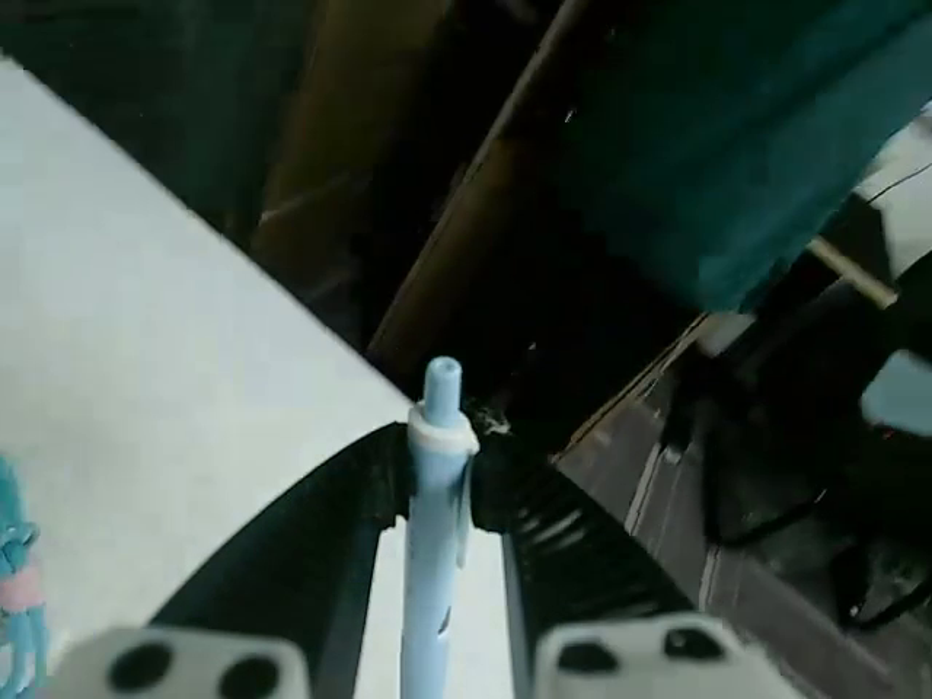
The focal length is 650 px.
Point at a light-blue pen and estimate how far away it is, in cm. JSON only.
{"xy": [434, 539], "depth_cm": 13.9}
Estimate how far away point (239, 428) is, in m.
0.46
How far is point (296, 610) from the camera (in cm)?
8.6
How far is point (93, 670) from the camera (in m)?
0.07
